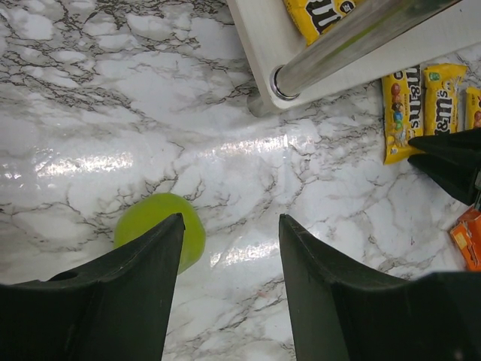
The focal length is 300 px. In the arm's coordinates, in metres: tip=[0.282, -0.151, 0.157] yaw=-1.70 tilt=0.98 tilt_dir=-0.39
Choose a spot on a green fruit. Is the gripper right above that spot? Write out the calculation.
Green fruit: at (151, 210)
Where the gripper would land: (192, 213)
Error right in the image ≈ -0.034 m
Error up in the image ≈ 0.003 m
Image right, in the arm's axes = (cos(yaw), sin(yaw)) = (cos(-1.70), sin(-1.70)) = (-0.129, -0.992)
Image up, in the arm's axes = (-sin(yaw), cos(yaw)) = (0.992, -0.129)
Move = error right × image right + error up × image up = -0.034 × (-0.129, -0.992) + 0.003 × (0.992, -0.129) = (0.007, 0.033) m
Target = tip + move = (0.282, -0.151) + (0.007, 0.033) = (0.289, -0.118) m
Length of the move = √(0.007² + 0.033²) = 0.034 m
Lined up (within 0.02 m)? 0.034 ≥ 0.02, so no
